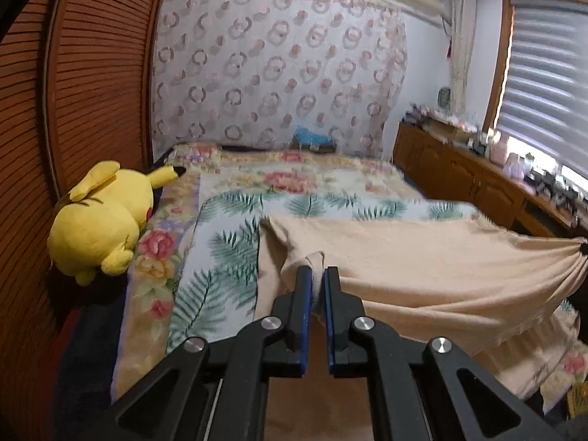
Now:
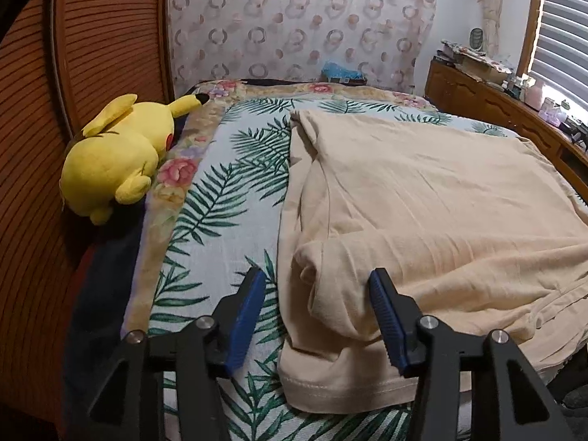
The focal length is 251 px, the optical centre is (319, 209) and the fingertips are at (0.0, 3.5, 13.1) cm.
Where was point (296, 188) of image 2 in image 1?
[263, 300]
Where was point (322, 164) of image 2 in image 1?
[288, 270]
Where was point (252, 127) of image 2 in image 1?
[226, 230]
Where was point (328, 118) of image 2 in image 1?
[293, 223]
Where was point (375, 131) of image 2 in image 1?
[334, 236]
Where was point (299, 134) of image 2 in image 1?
[267, 243]
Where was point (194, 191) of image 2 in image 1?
[182, 296]
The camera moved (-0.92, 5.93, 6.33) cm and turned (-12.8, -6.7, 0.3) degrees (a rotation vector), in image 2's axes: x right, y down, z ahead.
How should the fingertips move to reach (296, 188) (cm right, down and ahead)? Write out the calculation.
Match in image 1: (263, 300)
Lens distortion: too large to triangulate
Depth ≈ 21.6 cm
Right of the camera = (x − centre x) × depth ÷ focal length = (296 − 319) × 21.6 ÷ 251 = -2.0 cm
Down from the camera = (y − centre y) × depth ÷ focal length = (188 − 209) × 21.6 ÷ 251 = -1.8 cm
Offset = (right, down, depth) − fingertips = (-2.0, -1.8, 21.6) − (0.0, 3.5, 13.1) = (-2.0, -5.3, 8.5) cm
Would the fingertips close on that exact spot? no
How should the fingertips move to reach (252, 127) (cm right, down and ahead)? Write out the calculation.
Match in image 1: (226, 230)
Lens distortion: too large to triangulate
Depth ≈ 31.9 cm
Right of the camera ≈ -9.0 cm
Down from the camera ≈ -11.2 cm
Offset = (right, down, depth) − fingertips = (-9.0, -11.2, 31.9) − (0.0, 3.5, 13.1) = (-9.0, -14.7, 18.8) cm
Would the fingertips close on that exact spot? no
